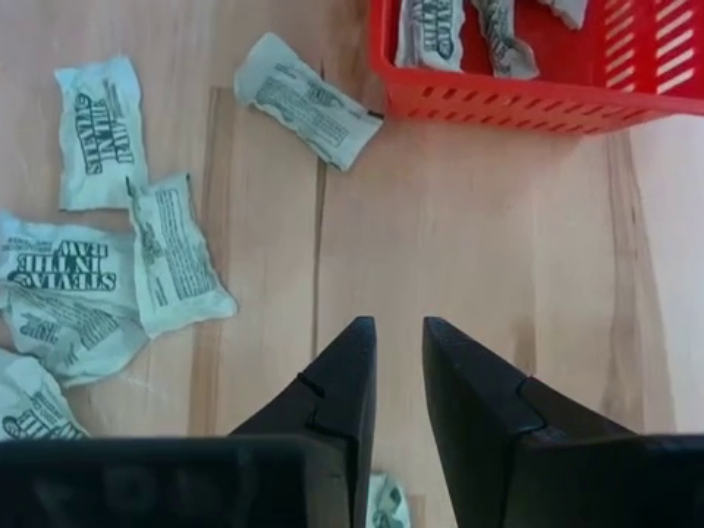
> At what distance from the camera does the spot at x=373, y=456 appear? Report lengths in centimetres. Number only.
17.6
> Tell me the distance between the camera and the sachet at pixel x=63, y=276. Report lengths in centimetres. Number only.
16.6
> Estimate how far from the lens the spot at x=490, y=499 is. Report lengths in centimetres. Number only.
6.7
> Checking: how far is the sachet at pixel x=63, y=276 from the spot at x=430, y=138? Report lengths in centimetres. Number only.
14.4
